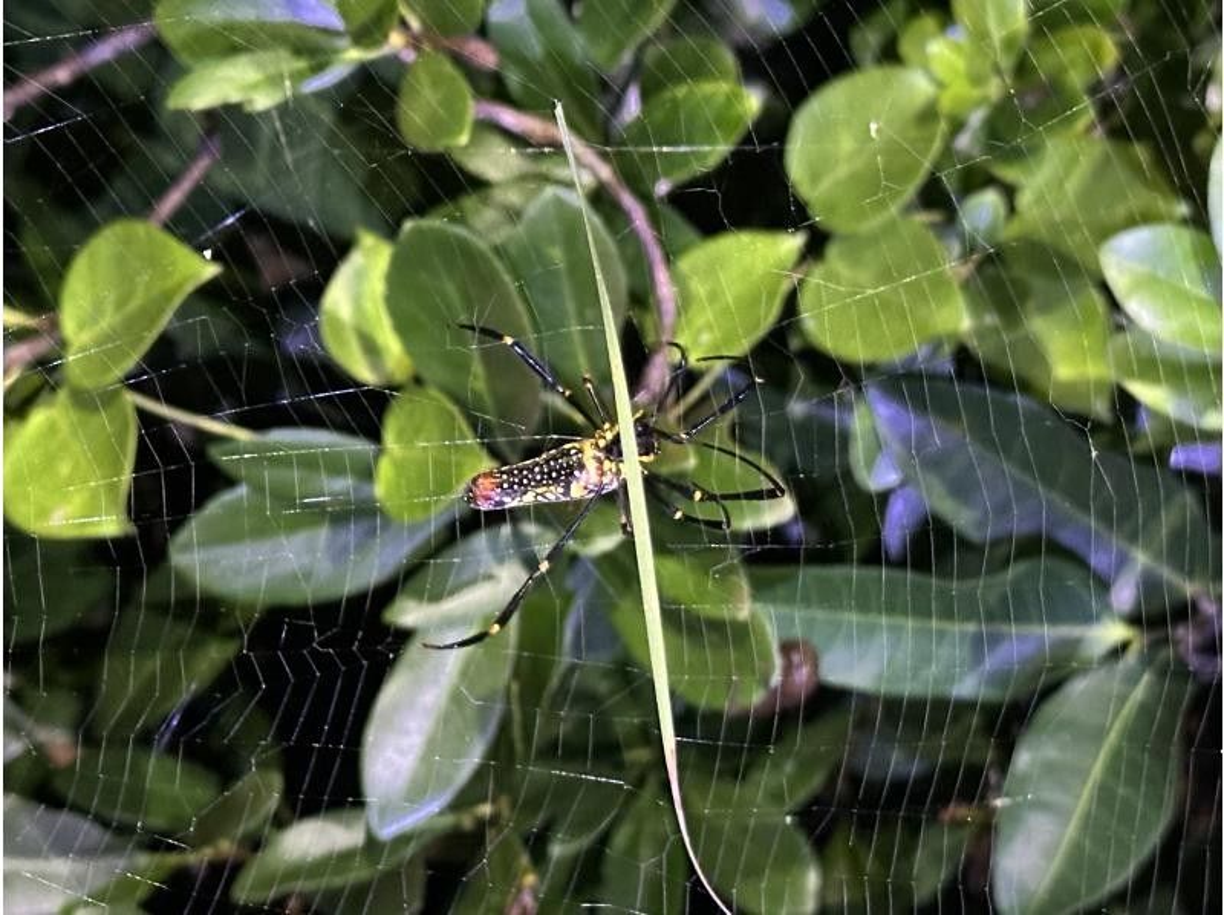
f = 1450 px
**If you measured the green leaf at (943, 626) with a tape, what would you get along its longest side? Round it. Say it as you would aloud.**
ten centimetres

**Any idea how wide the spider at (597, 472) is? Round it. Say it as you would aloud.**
eight centimetres

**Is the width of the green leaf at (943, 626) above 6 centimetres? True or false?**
false

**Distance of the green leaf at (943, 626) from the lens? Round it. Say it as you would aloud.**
forty centimetres

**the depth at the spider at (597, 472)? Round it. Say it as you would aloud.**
thirty-nine centimetres

